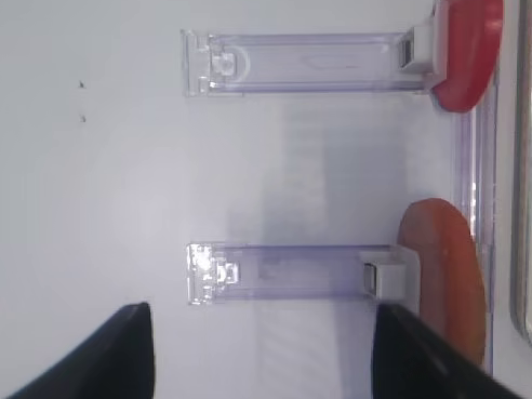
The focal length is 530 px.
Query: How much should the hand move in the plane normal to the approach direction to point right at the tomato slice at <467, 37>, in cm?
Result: right: 10.1 centimetres, up: 5.0 centimetres
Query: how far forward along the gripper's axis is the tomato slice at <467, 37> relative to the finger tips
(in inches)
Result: about 6.5 inches
